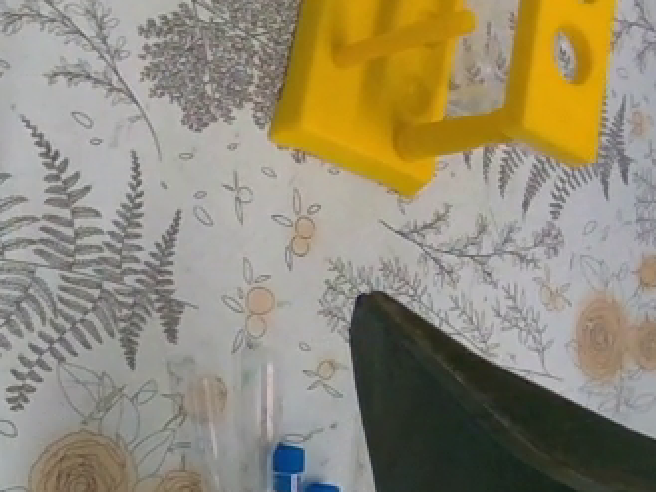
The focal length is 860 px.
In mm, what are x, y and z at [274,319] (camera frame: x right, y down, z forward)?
(-22, 29, 343)

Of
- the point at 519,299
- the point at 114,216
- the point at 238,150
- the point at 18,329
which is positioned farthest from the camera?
the point at 519,299

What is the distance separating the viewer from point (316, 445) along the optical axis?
0.354m

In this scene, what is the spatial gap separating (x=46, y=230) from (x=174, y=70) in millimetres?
80

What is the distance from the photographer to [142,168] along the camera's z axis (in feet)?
1.010

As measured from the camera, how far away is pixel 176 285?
0.315 meters

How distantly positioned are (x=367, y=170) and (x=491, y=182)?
0.274 feet

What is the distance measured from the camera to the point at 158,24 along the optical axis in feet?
1.032

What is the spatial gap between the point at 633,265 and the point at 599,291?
3.2 cm

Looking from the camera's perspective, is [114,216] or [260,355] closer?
[114,216]

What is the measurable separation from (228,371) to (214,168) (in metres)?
0.078

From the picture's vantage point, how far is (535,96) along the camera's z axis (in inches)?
11.82

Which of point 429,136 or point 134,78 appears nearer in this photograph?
point 134,78

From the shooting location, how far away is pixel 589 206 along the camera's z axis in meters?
0.471

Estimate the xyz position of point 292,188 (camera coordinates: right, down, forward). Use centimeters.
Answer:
(-1.6, -2.4, 35.1)

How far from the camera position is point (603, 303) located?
475 mm

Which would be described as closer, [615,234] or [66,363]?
[66,363]

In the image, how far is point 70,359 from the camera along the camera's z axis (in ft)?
0.946

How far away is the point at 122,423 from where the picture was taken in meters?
0.300

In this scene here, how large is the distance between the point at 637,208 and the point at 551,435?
43.0 centimetres

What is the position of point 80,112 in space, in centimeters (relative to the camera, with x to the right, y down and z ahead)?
(-8.8, -4.7, 29.3)

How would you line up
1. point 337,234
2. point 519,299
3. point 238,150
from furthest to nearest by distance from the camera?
point 519,299 > point 337,234 > point 238,150

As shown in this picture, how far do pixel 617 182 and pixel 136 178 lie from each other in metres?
0.285
